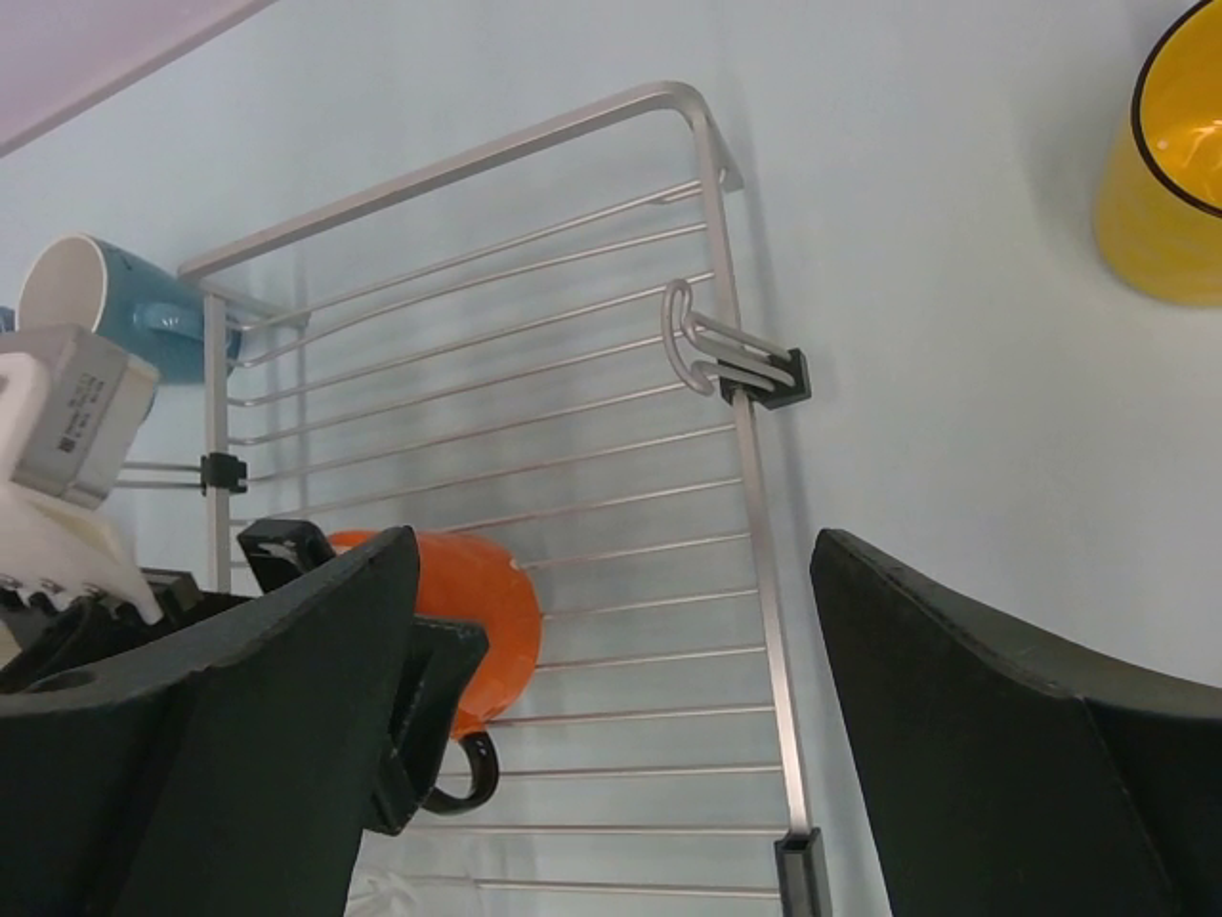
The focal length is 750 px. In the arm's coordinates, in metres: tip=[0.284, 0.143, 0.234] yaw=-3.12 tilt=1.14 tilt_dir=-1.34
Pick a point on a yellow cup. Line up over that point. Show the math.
Yellow cup: pixel (1159, 195)
Where the gripper would land: (785, 580)
Offset right in the picture ≈ 0.132 m
Offset up in the picture ≈ 0.120 m
Picture right, in the arm's axes = (cos(yaw), sin(yaw)) = (cos(-3.12), sin(-3.12)) = (-1.000, -0.022)
Picture up, in the arm's axes = (-sin(yaw), cos(yaw)) = (0.022, -1.000)
Move = offset right × picture right + offset up × picture up = 0.132 × (-1.000, -0.022) + 0.120 × (0.022, -1.000) = (-0.129, -0.123) m
Target = tip + move = (0.284, 0.143) + (-0.129, -0.123) = (0.155, 0.020) m
Distance to move = √((-0.129)² + (-0.123)²) = 0.178 m
Lined up before the move (within 0.02 m)? 0.178 ≥ 0.02, so no
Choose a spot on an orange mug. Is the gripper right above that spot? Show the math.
Orange mug: pixel (472, 581)
Where the gripper would land: (785, 580)
Offset right in the picture ≈ -0.128 m
Offset up in the picture ≈ 0.002 m
Picture right, in the arm's axes = (cos(yaw), sin(yaw)) = (cos(-3.12), sin(-3.12)) = (-1.000, -0.022)
Picture up, in the arm's axes = (-sin(yaw), cos(yaw)) = (0.022, -1.000)
Move = offset right × picture right + offset up × picture up = -0.128 × (-1.000, -0.022) + 0.002 × (0.022, -1.000) = (0.128, 0.001) m
Target = tip + move = (0.284, 0.143) + (0.128, 0.001) = (0.412, 0.144) m
Distance to move = √(0.128² + 0.001²) = 0.128 m
Lined up (within 0.02 m)? 0.128 ≥ 0.02, so no
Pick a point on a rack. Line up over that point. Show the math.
Rack: pixel (499, 390)
Where the gripper would land: (785, 580)
Offset right in the picture ≈ -0.168 m
Offset up in the picture ≈ 0.112 m
Picture right, in the arm's axes = (cos(yaw), sin(yaw)) = (cos(-3.12), sin(-3.12)) = (-1.000, -0.022)
Picture up, in the arm's axes = (-sin(yaw), cos(yaw)) = (0.022, -1.000)
Move = offset right × picture right + offset up × picture up = -0.168 × (-1.000, -0.022) + 0.112 × (0.022, -1.000) = (0.170, -0.108) m
Target = tip + move = (0.284, 0.143) + (0.170, -0.108) = (0.454, 0.035) m
Distance to move = √(0.170² + (-0.108)²) = 0.201 m
Lined up before the move (within 0.02 m)? 0.201 ≥ 0.02, so no
